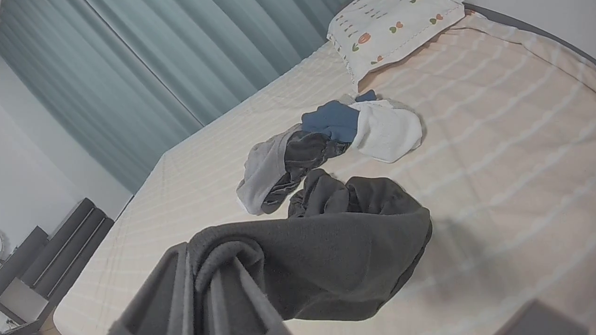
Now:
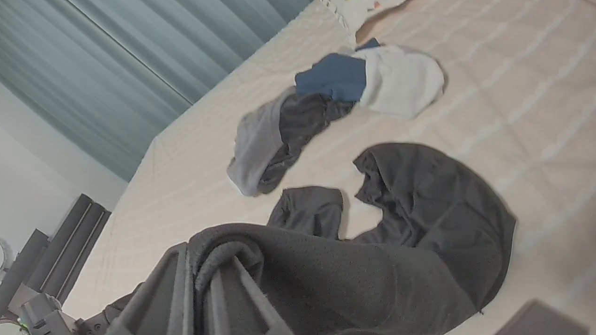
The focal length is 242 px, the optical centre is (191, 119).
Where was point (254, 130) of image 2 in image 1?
[263, 159]
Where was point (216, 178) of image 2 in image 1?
[224, 197]
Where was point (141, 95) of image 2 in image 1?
[156, 110]
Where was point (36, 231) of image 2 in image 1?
[37, 228]
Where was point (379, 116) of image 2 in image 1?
[366, 158]
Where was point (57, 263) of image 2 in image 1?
[53, 261]
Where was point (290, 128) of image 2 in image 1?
[293, 160]
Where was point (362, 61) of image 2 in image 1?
[357, 112]
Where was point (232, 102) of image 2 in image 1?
[244, 129]
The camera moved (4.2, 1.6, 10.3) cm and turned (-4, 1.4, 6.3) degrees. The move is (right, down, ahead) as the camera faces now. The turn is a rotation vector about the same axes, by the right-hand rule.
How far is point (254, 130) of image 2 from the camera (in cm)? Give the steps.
Same point in image 1: (263, 159)
Lens distortion: small
With the camera's turn undone = (263, 159) rotated by (4, -1.4, -6.3) degrees = (259, 134)
Disparity in x = 259 - 254 = 5 px, too small to triangulate
Depth ≈ 52.2 cm
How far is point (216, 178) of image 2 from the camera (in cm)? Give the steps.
Same point in image 1: (224, 197)
Lens distortion: small
With the camera's turn undone = (224, 197) rotated by (4, -1.4, -6.3) degrees = (225, 175)
Disparity in x = 225 - 216 = 9 px, too small to triangulate
Depth ≈ 73.8 cm
